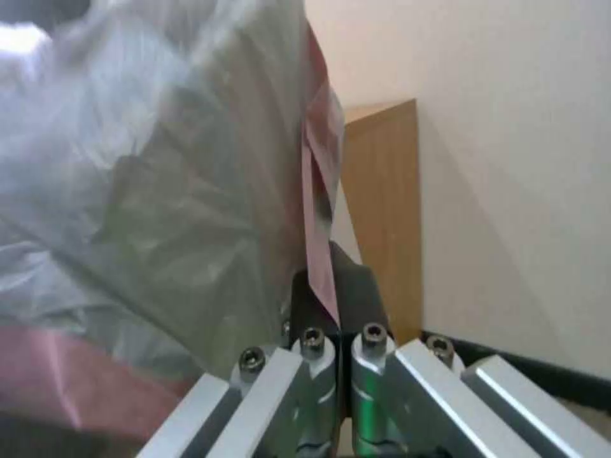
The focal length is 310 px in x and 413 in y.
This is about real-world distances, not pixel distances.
Q1. Length of the straight line joining pixel (x=572, y=121) and pixel (x=551, y=159)?
A1. 5.1 cm

Q2. Please tell me the depth of pixel (x=572, y=121) as seen from the camera.
A2. 49.5 cm

Q3. Range to pixel (x=540, y=374)?
A3. 62.3 cm

Q4. How far does pixel (x=527, y=51) lie from the point of view of this shot?
A4. 50.1 cm

Q5. Camera distance of pixel (x=370, y=86)?
A5. 65.1 cm

